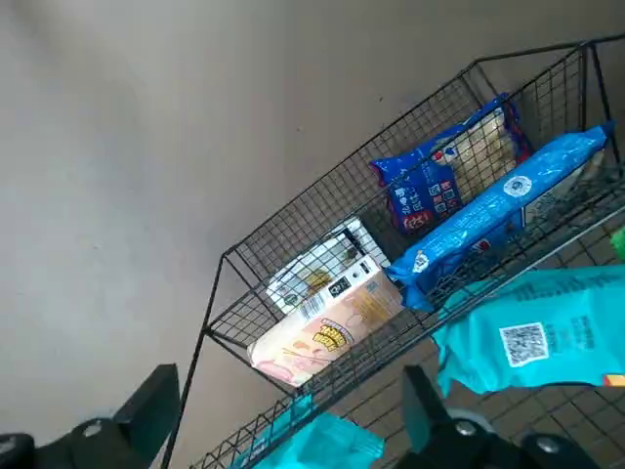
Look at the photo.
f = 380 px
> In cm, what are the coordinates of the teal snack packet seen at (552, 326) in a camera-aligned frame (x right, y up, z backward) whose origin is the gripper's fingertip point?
[10.0, 2.0, 1.1]
